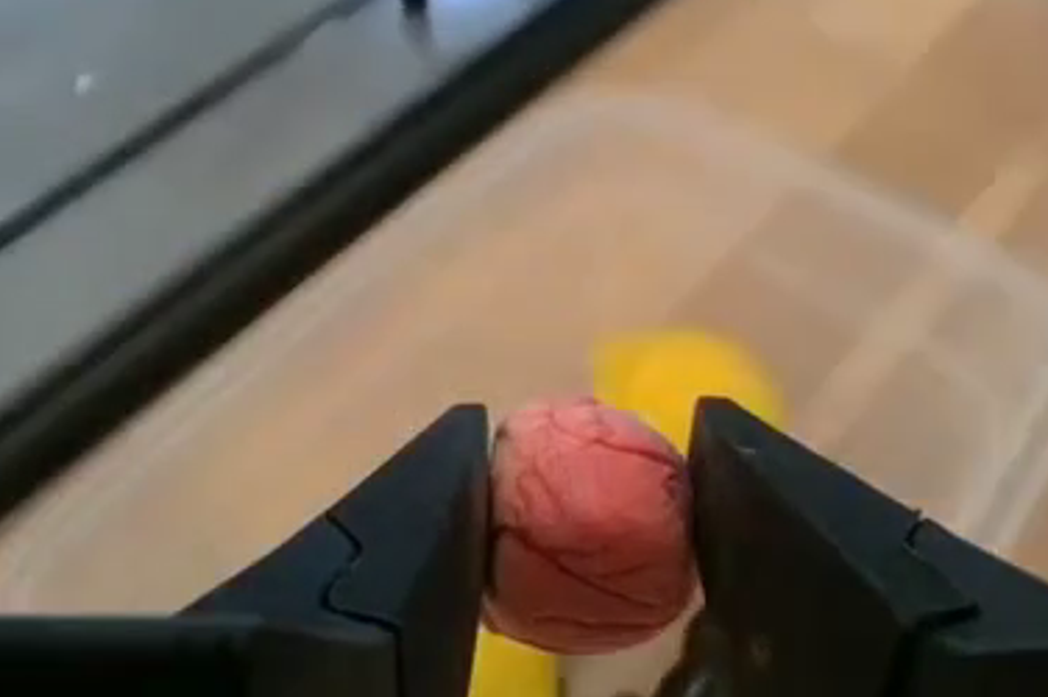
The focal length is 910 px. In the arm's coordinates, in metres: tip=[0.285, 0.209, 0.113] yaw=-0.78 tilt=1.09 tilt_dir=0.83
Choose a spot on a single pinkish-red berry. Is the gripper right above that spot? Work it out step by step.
Single pinkish-red berry: at (586, 522)
Spot straight below the gripper: (573, 453)
Offset right in the image ≈ 0.001 m
Offset up in the image ≈ -0.012 m
Image right, in the arm's axes = (cos(yaw), sin(yaw)) = (cos(-0.78), sin(-0.78)) = (0.711, -0.703)
Image up, in the arm's axes = (-sin(yaw), cos(yaw)) = (0.703, 0.711)
Move = offset right × image right + offset up × image up = 0.001 × (0.711, -0.703) + (-0.012) × (0.703, 0.711) = (-0.008, -0.009) m
Goal = tip + move = (0.285, 0.209) + (-0.008, -0.009) = (0.277, 0.200) m
Length of the move = √((-0.008)² + (-0.009)²) = 0.012 m
Lined up (within 0.02 m)? 0.012 < 0.02, so yes
